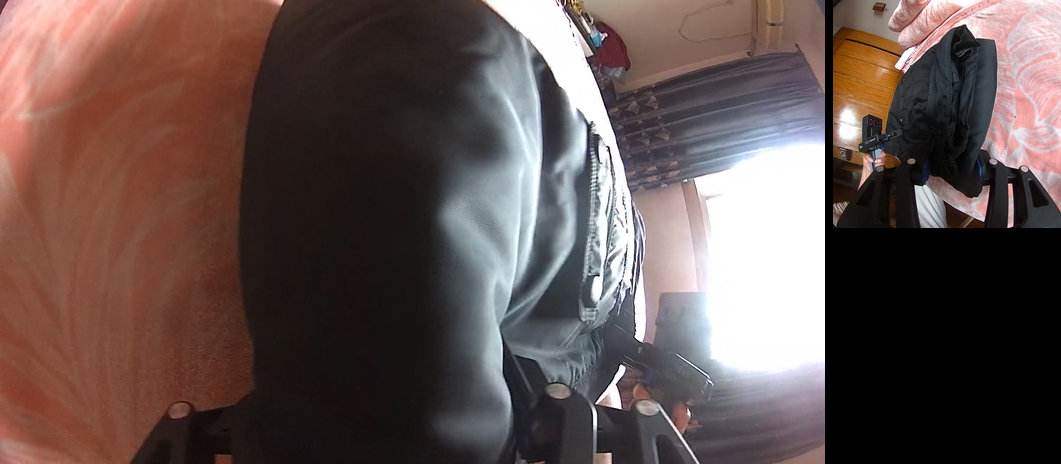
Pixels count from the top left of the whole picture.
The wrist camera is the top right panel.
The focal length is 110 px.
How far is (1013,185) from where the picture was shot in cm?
6.1

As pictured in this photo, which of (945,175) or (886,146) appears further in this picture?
(886,146)

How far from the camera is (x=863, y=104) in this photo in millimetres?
1394

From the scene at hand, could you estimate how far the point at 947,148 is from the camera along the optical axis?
0.103 metres

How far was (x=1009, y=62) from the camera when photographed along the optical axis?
0.417 feet

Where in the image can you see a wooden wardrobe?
(855, 79)

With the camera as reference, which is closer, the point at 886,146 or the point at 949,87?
the point at 949,87

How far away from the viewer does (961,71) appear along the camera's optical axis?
0.111 m

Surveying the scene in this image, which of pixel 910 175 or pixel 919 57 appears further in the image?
pixel 919 57

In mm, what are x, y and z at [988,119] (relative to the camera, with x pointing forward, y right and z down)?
(108, 44, 6)

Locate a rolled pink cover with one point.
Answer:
(920, 19)

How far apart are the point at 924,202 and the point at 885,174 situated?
325 mm

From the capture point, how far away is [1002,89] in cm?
13.3

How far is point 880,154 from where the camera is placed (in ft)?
0.874

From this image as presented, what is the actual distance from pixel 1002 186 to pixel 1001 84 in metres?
0.129

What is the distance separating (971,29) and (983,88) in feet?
0.770

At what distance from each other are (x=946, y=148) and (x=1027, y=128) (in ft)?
0.304

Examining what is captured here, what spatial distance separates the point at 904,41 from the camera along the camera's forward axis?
64.3 cm

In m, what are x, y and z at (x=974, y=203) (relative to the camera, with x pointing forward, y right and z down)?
(0.107, 0.037, 0.125)

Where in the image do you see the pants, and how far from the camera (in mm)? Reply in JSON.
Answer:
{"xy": [948, 108], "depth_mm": 98}

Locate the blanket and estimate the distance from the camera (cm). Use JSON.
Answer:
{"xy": [1039, 87], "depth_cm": 8.9}
